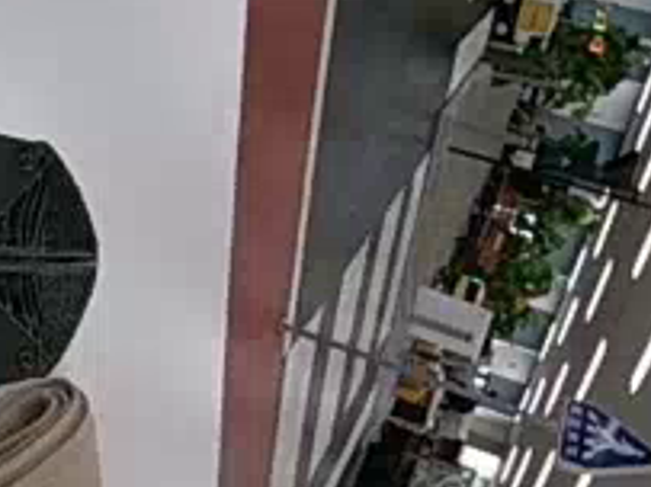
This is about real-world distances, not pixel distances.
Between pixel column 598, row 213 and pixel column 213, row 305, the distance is 14.15 m.
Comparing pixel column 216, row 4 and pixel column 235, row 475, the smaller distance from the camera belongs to pixel column 216, row 4.
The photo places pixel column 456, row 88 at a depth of 7.12 m.
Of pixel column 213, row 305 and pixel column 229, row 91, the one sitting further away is pixel column 213, row 305.
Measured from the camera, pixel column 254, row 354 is 3.60 m away.
